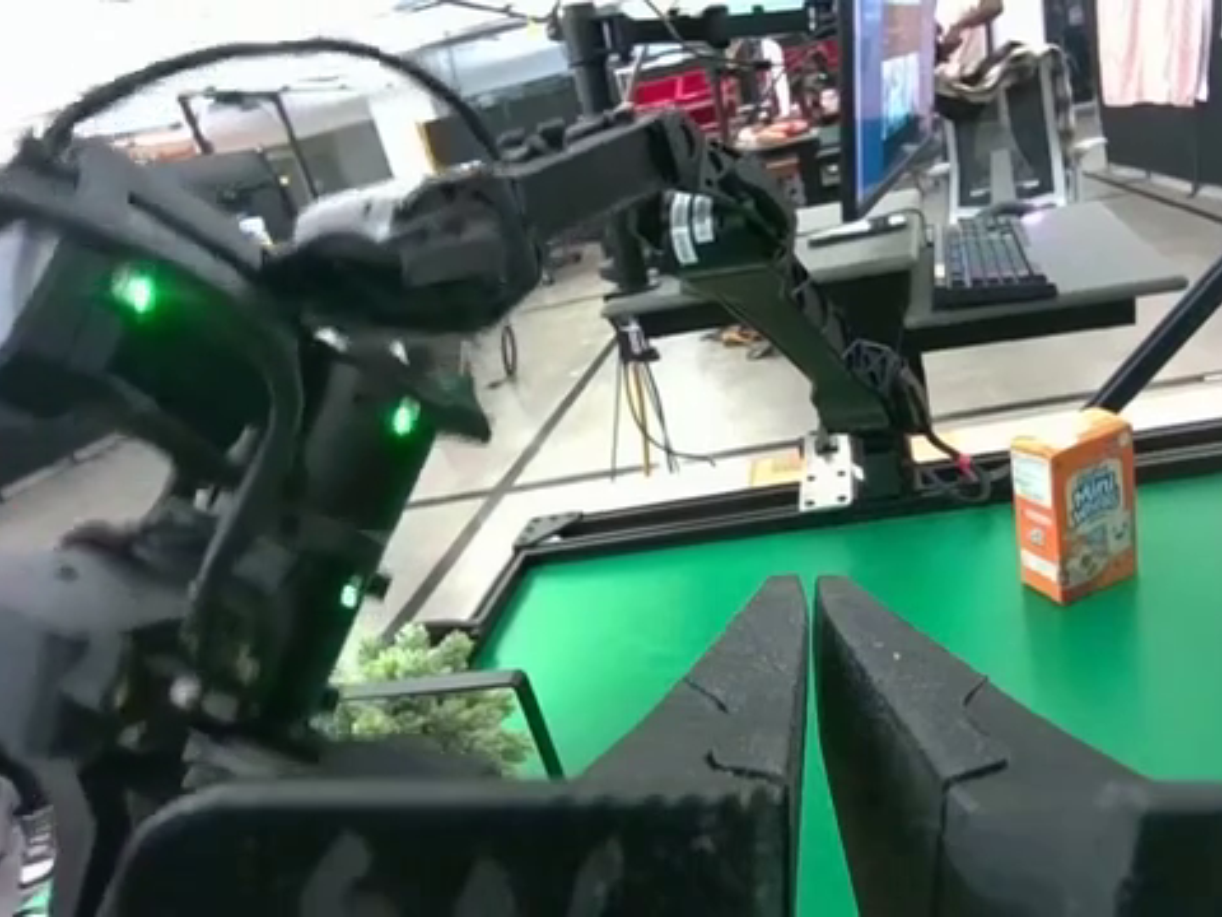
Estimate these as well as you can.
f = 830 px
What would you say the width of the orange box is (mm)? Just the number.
83
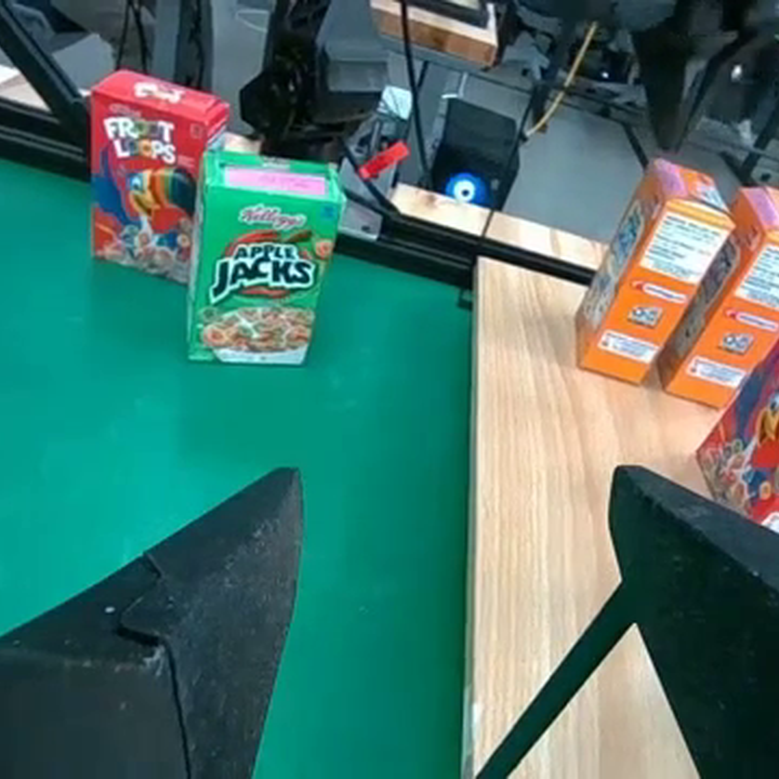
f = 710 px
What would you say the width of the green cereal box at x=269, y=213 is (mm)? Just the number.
72
